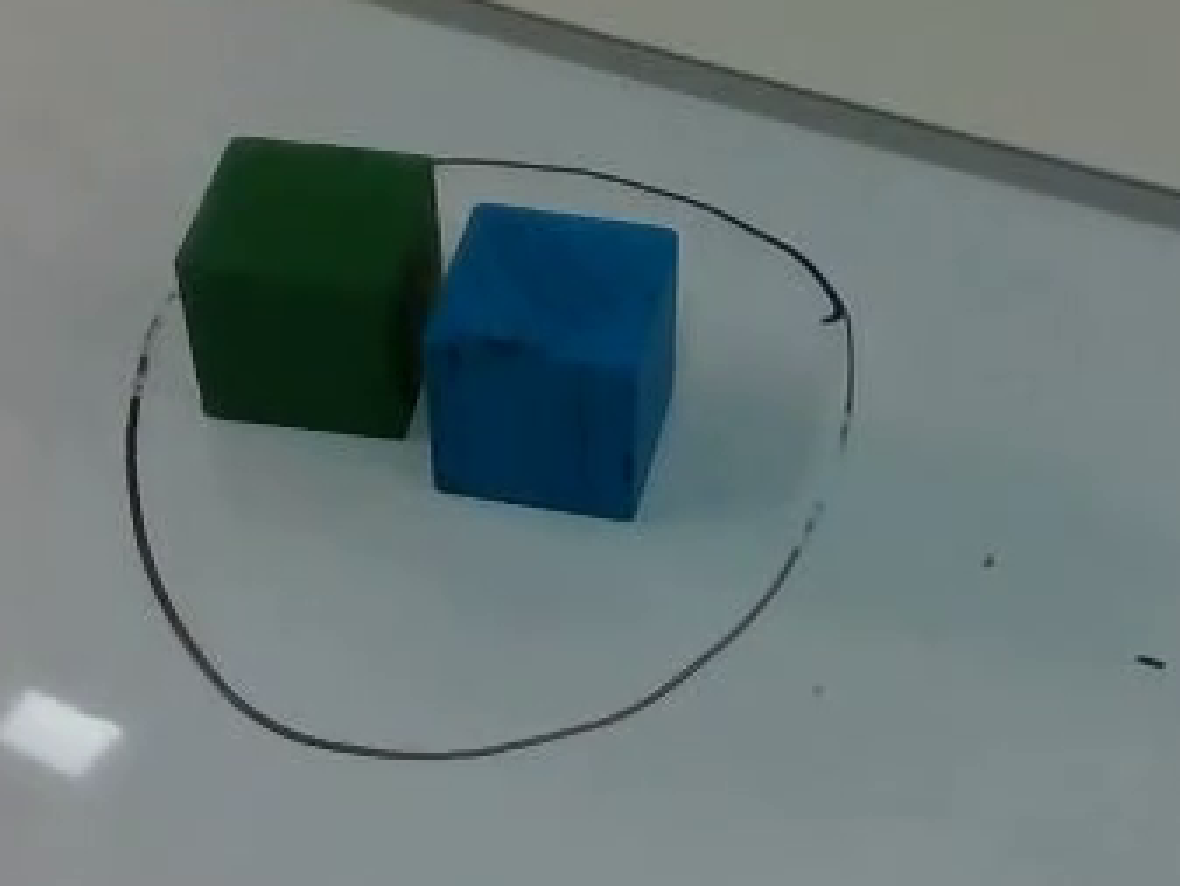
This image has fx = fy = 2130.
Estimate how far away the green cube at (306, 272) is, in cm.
50.2
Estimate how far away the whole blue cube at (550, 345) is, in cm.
49.2
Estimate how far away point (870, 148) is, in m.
0.601
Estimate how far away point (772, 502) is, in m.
0.508
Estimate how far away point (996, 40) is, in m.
0.647
